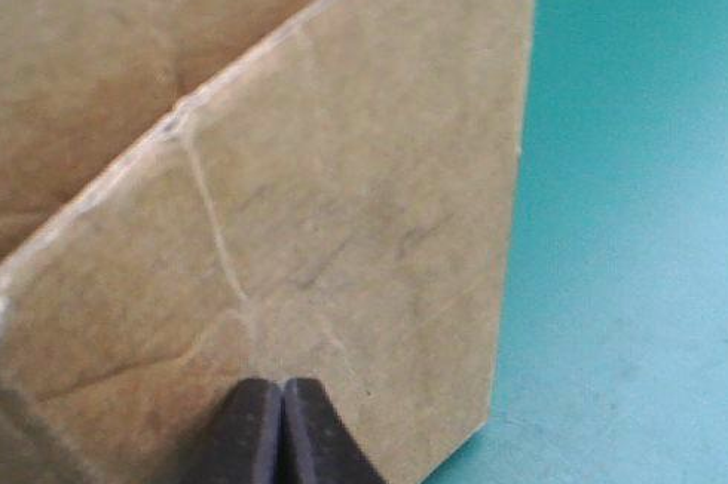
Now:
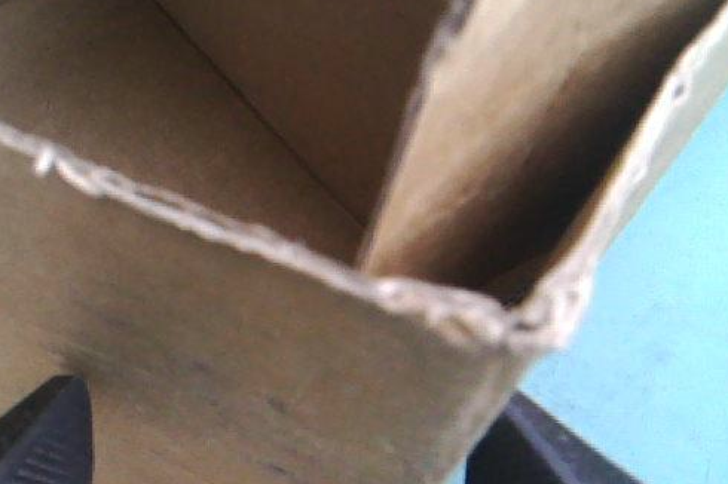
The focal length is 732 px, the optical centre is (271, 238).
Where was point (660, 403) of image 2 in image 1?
[639, 417]
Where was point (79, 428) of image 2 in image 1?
on the gripper
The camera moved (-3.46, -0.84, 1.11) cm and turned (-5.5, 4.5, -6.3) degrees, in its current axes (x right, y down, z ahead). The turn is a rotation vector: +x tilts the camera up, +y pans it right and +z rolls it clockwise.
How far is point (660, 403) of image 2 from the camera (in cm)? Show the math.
Same point in image 1: (639, 417)
Lens distortion: small
Without the rotation = (639, 417) rotated by (5.5, -4.5, 6.3) degrees = (546, 373)
Shift in x = 546 − 660 = -114 px
Pixels from centre = 546 − 271 = 275 px
Depth = (focal length × move right − pixels from centre × move ahead) ÷ shift = (732 × (-3.46) − 275 × 1.11) ÷ (-114) = (-2532.72 − 305.25) ÷ (-114) = -2837.97 ÷ (-114) = 24.9 cm
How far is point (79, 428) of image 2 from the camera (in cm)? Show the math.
Same point in image 1: it moves with the camera, so can't triangulate
Depth ≈ 11.3 cm
